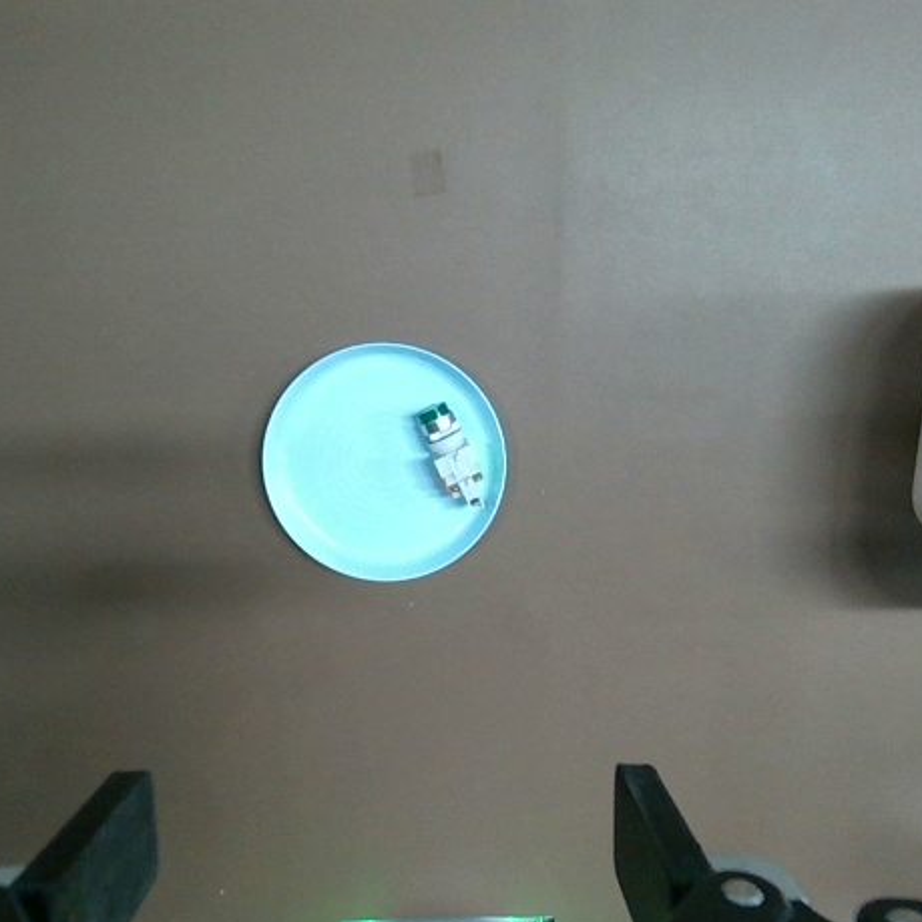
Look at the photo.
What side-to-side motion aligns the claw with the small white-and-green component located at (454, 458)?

The side-to-side move that centers the gripper on the small white-and-green component located at (454, 458) is 21 mm to the right.

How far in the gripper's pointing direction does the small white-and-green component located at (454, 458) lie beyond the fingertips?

The gripper's remaining advance to be level with the small white-and-green component located at (454, 458) is 413 mm.

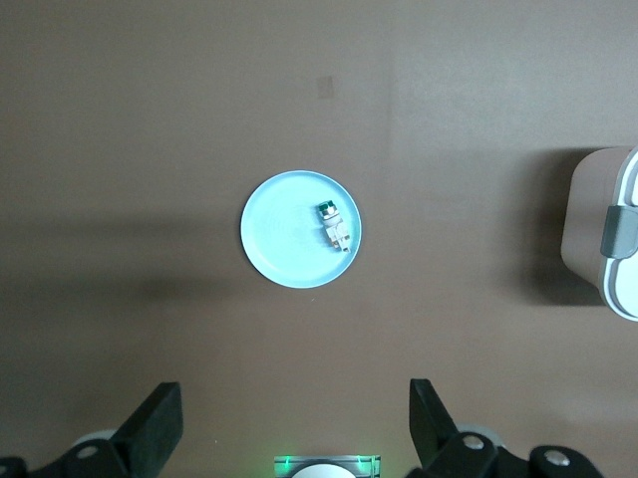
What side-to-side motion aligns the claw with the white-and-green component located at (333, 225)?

The side-to-side move that centers the gripper on the white-and-green component located at (333, 225) is 26 mm to the right.

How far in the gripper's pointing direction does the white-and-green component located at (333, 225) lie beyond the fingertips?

The gripper's remaining advance to be level with the white-and-green component located at (333, 225) is 417 mm.

